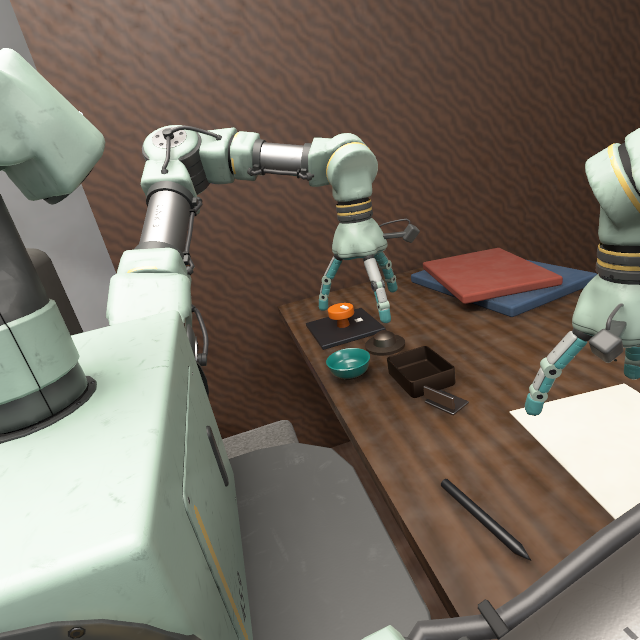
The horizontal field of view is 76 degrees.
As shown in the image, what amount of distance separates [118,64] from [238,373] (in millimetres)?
1097

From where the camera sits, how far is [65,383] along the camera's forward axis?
236mm

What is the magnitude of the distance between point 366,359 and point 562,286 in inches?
25.62

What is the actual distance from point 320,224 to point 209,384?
762mm

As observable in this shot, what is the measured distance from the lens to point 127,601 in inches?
5.83

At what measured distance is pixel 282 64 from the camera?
1.324m

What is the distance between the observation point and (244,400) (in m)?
1.690

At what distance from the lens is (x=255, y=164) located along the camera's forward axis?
655mm

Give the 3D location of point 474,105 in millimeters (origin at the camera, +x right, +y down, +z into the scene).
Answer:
(583, -809, 1541)

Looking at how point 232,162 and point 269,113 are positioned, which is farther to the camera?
point 269,113

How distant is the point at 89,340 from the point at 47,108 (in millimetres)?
193

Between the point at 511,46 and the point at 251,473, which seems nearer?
the point at 251,473

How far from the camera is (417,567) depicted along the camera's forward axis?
4.281ft

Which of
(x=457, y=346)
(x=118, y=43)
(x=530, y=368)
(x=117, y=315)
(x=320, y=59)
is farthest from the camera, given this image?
(x=320, y=59)

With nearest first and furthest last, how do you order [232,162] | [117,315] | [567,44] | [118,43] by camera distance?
[117,315]
[232,162]
[118,43]
[567,44]

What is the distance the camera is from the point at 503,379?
0.894m

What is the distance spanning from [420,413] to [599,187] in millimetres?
579

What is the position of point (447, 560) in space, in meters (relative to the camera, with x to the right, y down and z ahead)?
(0.171, 0.322, 0.547)

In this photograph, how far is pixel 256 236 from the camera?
1.483 metres

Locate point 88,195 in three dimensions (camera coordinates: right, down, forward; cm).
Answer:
(-73.6, -39.6, 129.8)

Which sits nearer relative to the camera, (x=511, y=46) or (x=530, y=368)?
(x=530, y=368)

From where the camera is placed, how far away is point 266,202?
145.3 cm

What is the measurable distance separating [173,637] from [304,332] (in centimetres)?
116.2
